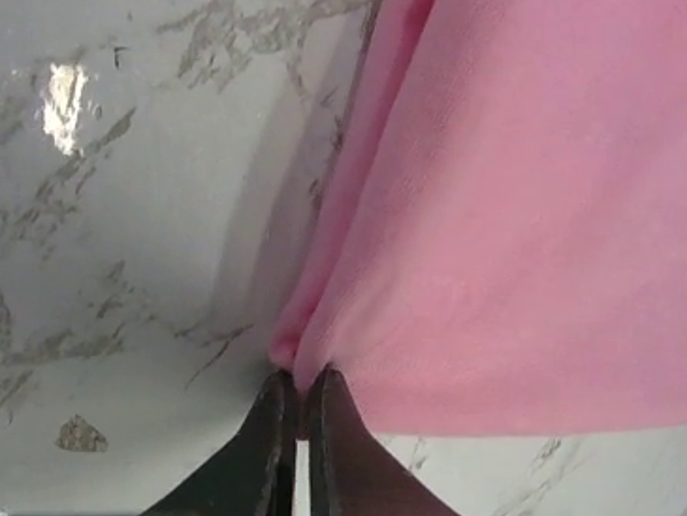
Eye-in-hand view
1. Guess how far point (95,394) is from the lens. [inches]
5 in
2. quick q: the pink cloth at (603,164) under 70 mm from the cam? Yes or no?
no
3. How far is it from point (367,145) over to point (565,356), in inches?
4 in
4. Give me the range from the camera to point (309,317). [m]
0.14 m
